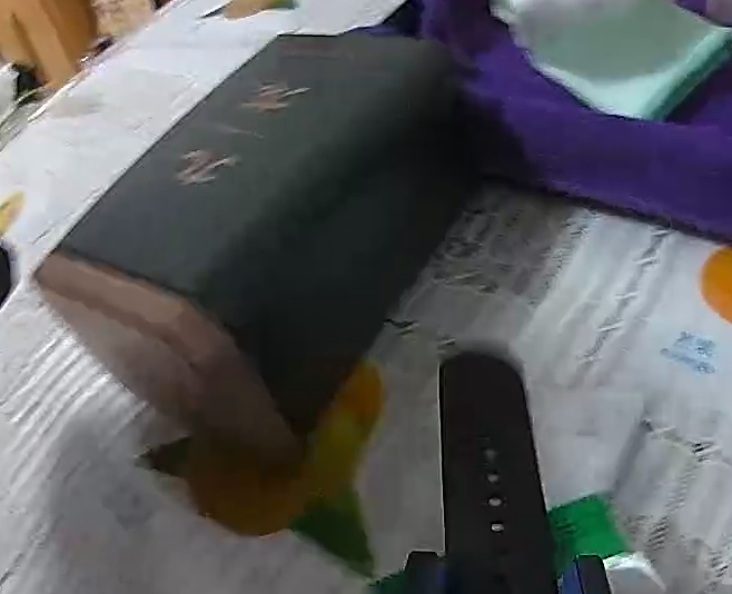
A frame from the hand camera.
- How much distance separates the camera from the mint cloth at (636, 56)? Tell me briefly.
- The depth of the mint cloth at (636, 56) is 9.2 in.
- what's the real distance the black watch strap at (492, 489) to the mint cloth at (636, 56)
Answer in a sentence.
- As the crow flies, the black watch strap at (492, 489) to the mint cloth at (636, 56) is 7.2 in.
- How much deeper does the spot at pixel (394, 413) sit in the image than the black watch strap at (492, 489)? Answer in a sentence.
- Subtracting the depth of the black watch strap at (492, 489) from that of the spot at pixel (394, 413) gives 2.4 in.
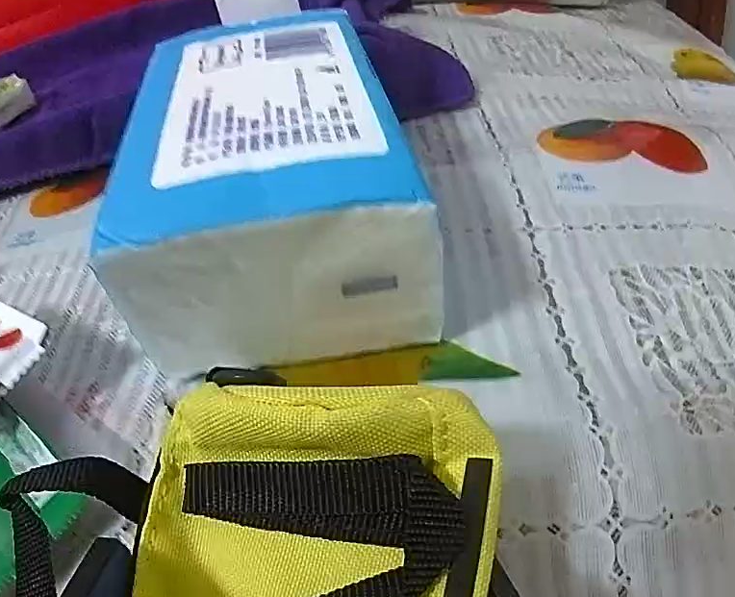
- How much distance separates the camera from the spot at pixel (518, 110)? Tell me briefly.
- The depth of the spot at pixel (518, 110) is 11.3 in.
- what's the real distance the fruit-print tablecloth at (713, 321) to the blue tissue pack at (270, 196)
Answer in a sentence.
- As the crow flies, the fruit-print tablecloth at (713, 321) to the blue tissue pack at (270, 196) is 5.9 in.
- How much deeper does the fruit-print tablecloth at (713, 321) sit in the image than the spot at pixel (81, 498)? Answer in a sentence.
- Subtracting the depth of the spot at pixel (81, 498) from that of the fruit-print tablecloth at (713, 321) gives 2.0 in.
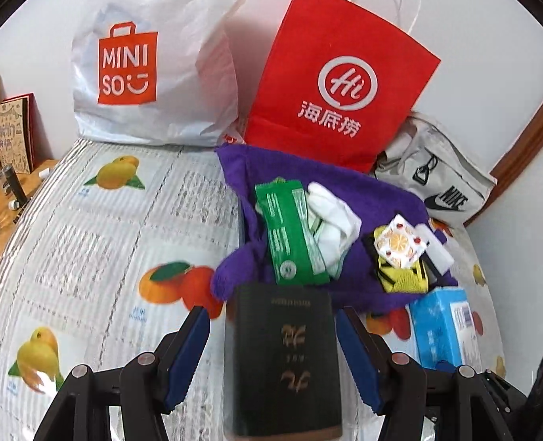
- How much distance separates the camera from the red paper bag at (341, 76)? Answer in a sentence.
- The depth of the red paper bag at (341, 76) is 11.2 in.
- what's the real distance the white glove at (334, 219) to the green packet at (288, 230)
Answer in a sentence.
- As the crow flies, the white glove at (334, 219) to the green packet at (288, 230) is 2.0 in.
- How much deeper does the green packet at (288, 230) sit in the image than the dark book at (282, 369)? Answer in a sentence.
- Subtracting the depth of the dark book at (282, 369) from that of the green packet at (288, 230) gives 4.8 in.
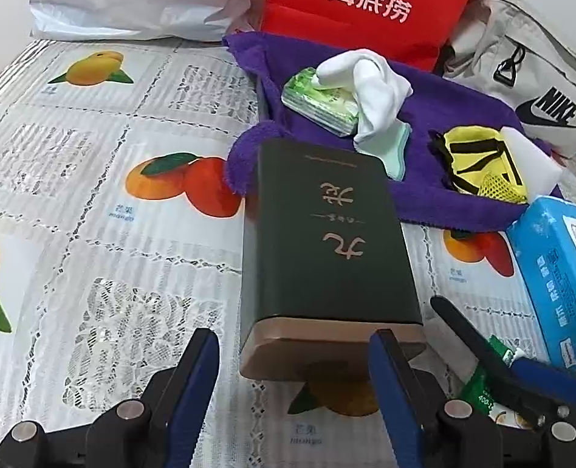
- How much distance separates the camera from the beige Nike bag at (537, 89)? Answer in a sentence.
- The depth of the beige Nike bag at (537, 89) is 16.0 in.
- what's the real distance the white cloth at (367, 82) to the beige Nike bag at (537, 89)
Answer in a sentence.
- As the crow flies, the white cloth at (367, 82) to the beige Nike bag at (537, 89) is 13.3 in.
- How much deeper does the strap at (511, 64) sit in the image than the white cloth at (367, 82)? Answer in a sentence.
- Subtracting the depth of the white cloth at (367, 82) from that of the strap at (511, 64) gives 5.7 in.
